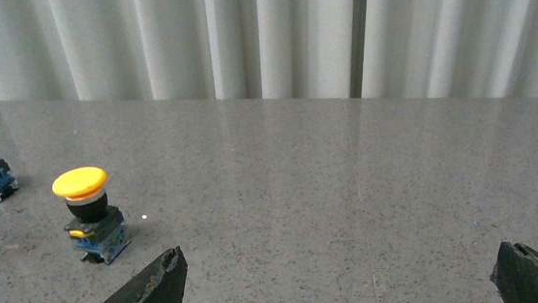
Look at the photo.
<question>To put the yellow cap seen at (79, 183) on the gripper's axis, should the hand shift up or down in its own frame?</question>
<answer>down</answer>
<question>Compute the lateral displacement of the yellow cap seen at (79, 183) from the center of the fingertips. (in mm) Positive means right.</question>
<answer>-177</answer>
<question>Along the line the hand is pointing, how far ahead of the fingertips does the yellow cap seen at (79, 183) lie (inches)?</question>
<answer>6.9</answer>
